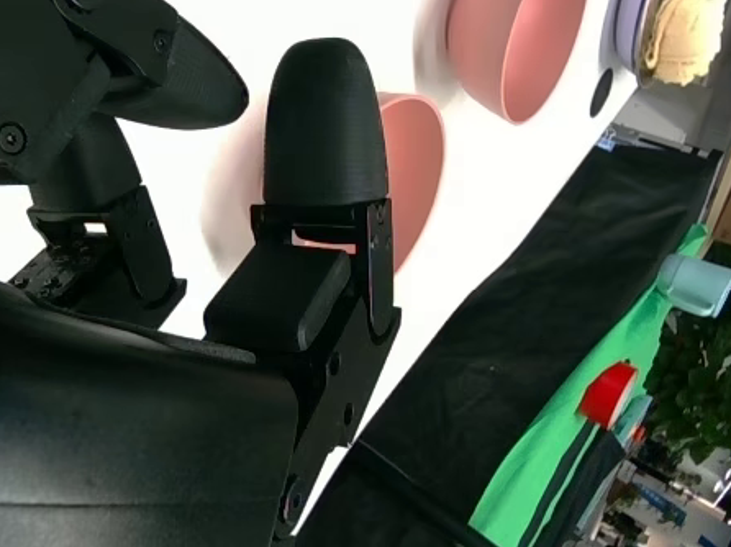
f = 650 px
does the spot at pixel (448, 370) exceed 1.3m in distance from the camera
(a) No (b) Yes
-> a
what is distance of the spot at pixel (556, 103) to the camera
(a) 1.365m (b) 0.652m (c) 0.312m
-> b
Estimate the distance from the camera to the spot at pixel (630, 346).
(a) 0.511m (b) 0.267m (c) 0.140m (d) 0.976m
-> d
